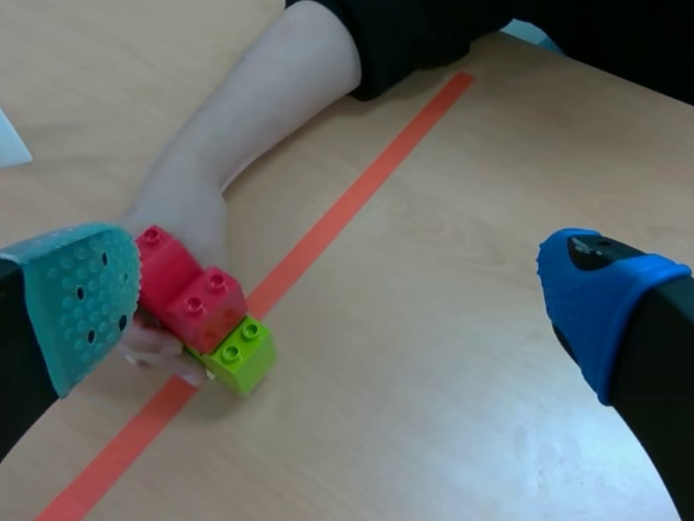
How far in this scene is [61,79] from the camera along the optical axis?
527mm

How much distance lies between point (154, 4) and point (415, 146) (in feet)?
1.159

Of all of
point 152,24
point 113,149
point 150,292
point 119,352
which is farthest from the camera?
point 152,24

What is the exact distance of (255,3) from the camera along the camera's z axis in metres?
0.601

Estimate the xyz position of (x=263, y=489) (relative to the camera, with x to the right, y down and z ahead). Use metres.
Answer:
(-0.047, 0.131, 0.317)

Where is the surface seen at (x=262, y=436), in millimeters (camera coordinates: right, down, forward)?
(-50, 105, 334)

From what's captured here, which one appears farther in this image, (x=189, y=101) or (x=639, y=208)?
(x=189, y=101)

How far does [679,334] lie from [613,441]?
29.4 centimetres

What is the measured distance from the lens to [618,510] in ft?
1.002

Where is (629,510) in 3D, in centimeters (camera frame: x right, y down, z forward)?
(16.5, 14.6, 30.5)

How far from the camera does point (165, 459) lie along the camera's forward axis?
32.7 cm

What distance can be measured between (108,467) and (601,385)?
0.307 metres

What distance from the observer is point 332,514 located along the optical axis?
30.9cm

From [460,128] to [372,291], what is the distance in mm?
193

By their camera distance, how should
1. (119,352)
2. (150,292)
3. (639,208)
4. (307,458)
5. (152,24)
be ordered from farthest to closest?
(152,24)
(639,208)
(119,352)
(307,458)
(150,292)

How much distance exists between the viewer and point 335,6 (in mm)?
441

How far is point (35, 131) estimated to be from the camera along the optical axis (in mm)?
485

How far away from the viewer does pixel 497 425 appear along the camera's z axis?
0.335 m

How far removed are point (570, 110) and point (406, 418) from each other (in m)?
0.346

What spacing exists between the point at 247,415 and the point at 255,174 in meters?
0.202

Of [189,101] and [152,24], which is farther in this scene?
[152,24]

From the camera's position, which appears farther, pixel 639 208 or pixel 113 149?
pixel 113 149

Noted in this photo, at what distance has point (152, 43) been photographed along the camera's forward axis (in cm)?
55.9
